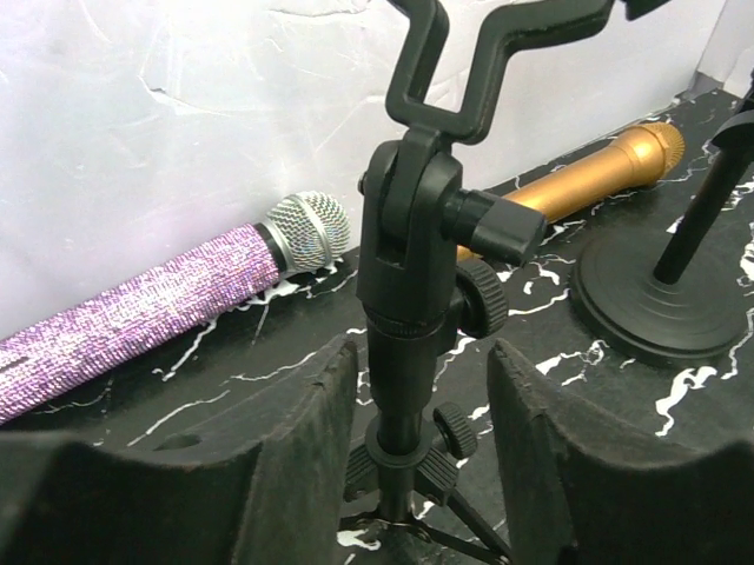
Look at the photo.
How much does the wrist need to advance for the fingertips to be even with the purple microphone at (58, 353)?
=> 55 mm in the pointing direction.
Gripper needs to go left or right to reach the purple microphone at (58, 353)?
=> Easy: left.
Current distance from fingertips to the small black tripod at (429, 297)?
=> About 40 mm.
